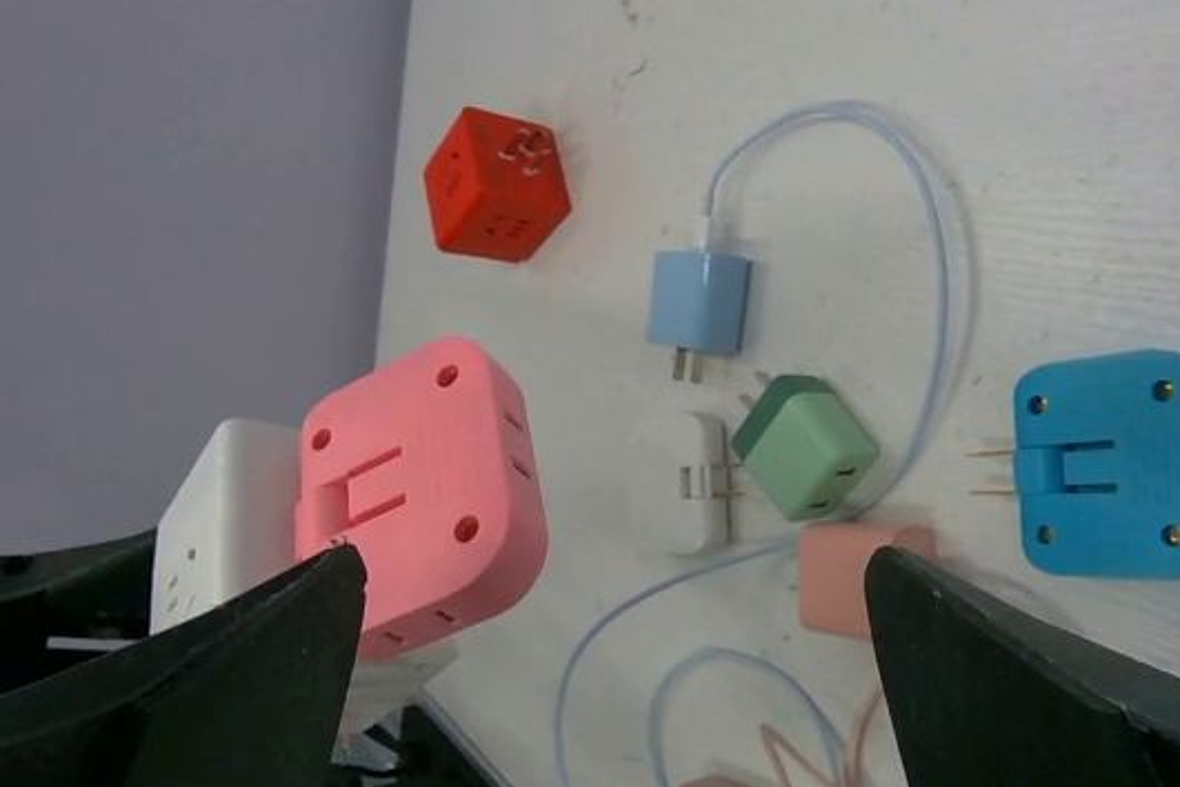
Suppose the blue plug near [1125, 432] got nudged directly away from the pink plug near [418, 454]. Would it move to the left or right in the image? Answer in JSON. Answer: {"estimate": "right"}
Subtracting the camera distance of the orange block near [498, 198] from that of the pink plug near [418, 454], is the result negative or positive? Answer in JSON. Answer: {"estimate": "negative"}
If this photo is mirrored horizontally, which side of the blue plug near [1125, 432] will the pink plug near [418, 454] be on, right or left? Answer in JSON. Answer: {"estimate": "right"}
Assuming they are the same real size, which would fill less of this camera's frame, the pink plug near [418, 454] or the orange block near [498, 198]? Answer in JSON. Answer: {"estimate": "the orange block"}
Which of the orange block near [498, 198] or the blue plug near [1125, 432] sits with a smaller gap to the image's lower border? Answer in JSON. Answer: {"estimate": "the blue plug"}
